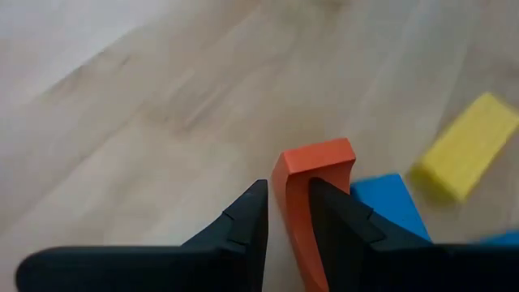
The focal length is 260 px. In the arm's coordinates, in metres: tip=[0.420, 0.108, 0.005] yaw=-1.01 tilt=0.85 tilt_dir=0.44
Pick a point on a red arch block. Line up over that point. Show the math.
Red arch block: pixel (311, 173)
Going straight down, the gripper lands at: (285, 194)
Error right in the image: about 0.008 m
Error up in the image: about 0.005 m
Image right, in the arm's axes = (cos(yaw), sin(yaw)) = (cos(-1.01), sin(-1.01)) = (0.532, -0.847)
Image up, in the arm's axes = (-sin(yaw), cos(yaw)) = (0.847, 0.532)
Move = error right * image right + error up * image up = 0.008 * (0.532, -0.847) + 0.005 * (0.847, 0.532) = (0.008, -0.004) m
Goal = tip + move = (0.420, 0.108) + (0.008, -0.004) = (0.428, 0.104) m
Distance to move = sqrt(0.008^2 + (-0.004)^2) = 0.009 m
Lined up before moving (within 0.02 m)? 0.009 < 0.02, so yes
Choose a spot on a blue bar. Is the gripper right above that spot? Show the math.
Blue bar: pixel (392, 208)
Going straight down, the gripper lands at: (285, 194)
Error right in the image: about 0.043 m
Error up in the image: about -0.006 m
Image right, in the arm's axes = (cos(yaw), sin(yaw)) = (cos(-1.01), sin(-1.01)) = (0.532, -0.847)
Image up, in the arm's axes = (-sin(yaw), cos(yaw)) = (0.847, 0.532)
Move = error right * image right + error up * image up = 0.043 * (0.532, -0.847) + (-0.006) * (0.847, 0.532) = (0.018, -0.040) m
Goal = tip + move = (0.420, 0.108) + (0.018, -0.040) = (0.438, 0.068) m
Distance to move = sqrt(0.018^2 + (-0.040)^2) = 0.044 m
Lined up (within 0.02 m)? 0.044 >= 0.02, so no
